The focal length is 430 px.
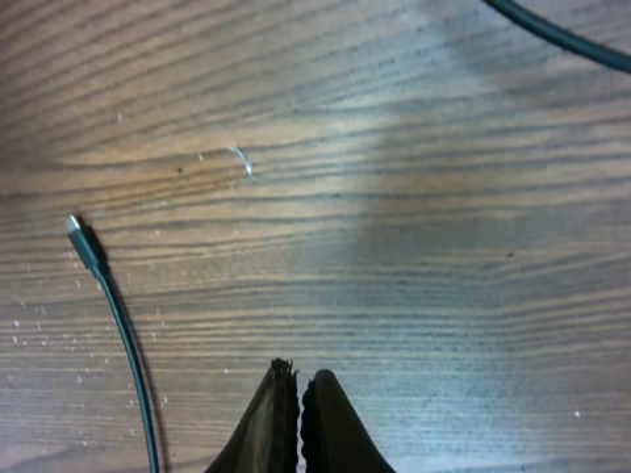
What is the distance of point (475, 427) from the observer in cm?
18.9

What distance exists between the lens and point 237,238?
19.5 cm

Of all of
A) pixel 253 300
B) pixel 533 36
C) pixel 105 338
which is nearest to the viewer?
pixel 533 36

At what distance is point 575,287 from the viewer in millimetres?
166

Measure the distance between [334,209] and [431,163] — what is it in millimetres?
44

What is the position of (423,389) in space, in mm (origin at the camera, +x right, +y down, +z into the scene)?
(48, 68, 191)

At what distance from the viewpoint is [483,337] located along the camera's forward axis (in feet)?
0.588

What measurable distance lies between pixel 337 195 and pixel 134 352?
0.445 ft

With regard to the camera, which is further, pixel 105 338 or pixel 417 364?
pixel 105 338

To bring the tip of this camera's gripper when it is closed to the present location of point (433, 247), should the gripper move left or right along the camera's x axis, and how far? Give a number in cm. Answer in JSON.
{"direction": "right", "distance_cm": 4.9}

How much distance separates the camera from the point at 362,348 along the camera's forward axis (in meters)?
0.193

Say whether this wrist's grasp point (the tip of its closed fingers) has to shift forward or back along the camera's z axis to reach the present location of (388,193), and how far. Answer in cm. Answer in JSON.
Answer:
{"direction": "forward", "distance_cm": 8.0}

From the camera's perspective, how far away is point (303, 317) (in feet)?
0.643

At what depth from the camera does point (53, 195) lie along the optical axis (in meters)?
0.213

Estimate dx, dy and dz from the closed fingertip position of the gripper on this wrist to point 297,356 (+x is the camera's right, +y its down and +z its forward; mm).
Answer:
(-7, 22, 106)

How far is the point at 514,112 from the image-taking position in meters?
0.158

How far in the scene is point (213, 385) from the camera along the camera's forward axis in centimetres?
21.6

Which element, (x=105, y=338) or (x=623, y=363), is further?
(x=105, y=338)

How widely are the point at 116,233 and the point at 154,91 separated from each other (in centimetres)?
7.2

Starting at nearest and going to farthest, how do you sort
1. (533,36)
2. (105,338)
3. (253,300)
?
1. (533,36)
2. (253,300)
3. (105,338)

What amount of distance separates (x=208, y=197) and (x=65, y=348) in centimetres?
12.7

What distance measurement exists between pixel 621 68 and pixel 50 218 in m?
0.257

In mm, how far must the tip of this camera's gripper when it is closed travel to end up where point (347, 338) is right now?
100

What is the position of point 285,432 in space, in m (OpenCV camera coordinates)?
(-0.005, 0.030, 0.065)

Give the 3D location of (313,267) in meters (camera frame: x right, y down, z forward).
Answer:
(-0.001, 0.014, 0.189)

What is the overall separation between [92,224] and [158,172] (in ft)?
0.156

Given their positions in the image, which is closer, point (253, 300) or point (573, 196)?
point (573, 196)
